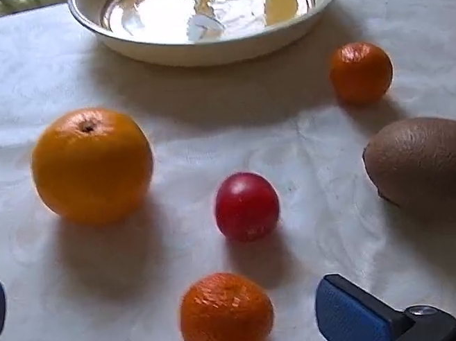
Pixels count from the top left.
To keep the orange at pixel x=90, y=161 from colliding with the small red fruit at pixel x=248, y=208, which sideways direction in the image should it not be moved, right or left? right
If the wrist camera were aimed at the small red fruit at pixel x=248, y=208, which way should it pan to aim at the orange at pixel x=90, y=161, left or right? left
Which would need a smaller patch of clear table to be put down, the small red fruit at pixel x=248, y=208 or the orange at pixel x=90, y=161? the small red fruit
Standing equally far from each, which of the small red fruit at pixel x=248, y=208 or the orange at pixel x=90, y=161 would call for the longer focal length to fill the shot? the small red fruit
